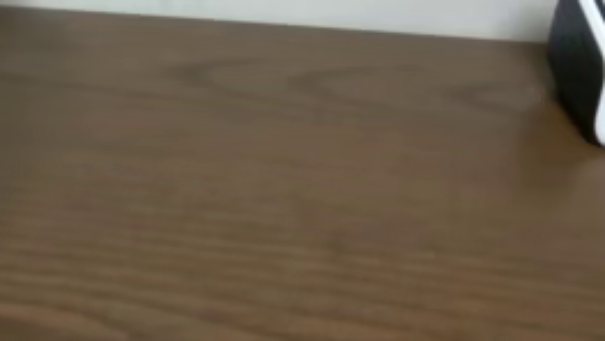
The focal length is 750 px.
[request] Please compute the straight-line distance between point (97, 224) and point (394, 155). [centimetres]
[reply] Looks like 18.8 centimetres.
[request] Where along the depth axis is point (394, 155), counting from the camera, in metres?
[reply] 0.465 metres or so.
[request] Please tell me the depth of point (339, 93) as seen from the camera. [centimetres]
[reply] 52.0 centimetres, roughly.
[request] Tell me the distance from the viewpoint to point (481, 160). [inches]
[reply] It's about 18.7 inches away.
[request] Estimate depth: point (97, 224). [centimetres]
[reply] It's 37.2 centimetres away.
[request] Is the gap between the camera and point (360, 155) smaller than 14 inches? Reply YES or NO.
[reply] NO.
